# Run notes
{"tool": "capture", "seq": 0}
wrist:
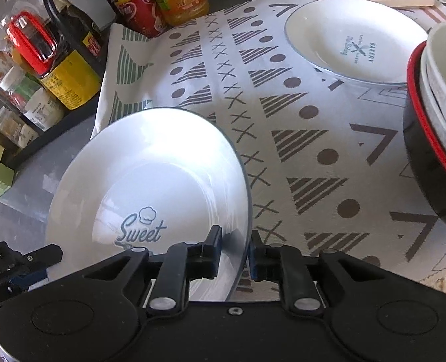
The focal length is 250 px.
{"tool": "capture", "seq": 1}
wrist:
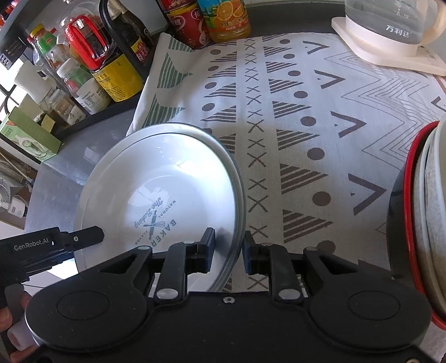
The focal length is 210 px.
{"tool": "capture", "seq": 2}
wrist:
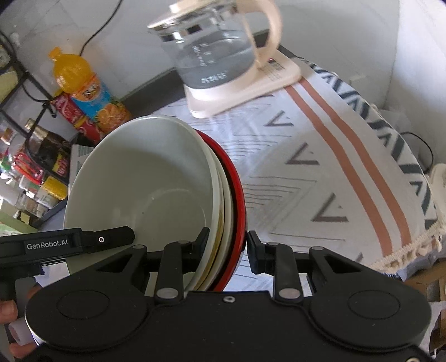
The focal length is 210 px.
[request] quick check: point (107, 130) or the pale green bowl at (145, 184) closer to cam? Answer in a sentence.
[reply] The pale green bowl at (145, 184) is nearer.
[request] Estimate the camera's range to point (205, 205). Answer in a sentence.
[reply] Point (205, 205) sits about 16.1 centimeters away.
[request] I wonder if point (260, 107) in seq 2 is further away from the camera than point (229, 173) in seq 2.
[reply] yes
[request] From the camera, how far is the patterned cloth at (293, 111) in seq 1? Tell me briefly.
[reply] About 22.2 centimeters.
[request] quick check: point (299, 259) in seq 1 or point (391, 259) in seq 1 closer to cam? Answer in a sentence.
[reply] Point (299, 259) in seq 1 is closer to the camera.
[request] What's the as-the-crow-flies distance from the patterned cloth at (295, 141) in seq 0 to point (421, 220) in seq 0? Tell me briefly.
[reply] Best guess: 12.5 centimeters.
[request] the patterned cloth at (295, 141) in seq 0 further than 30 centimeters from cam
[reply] no
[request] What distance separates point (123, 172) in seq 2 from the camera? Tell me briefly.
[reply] 16.4 centimeters.
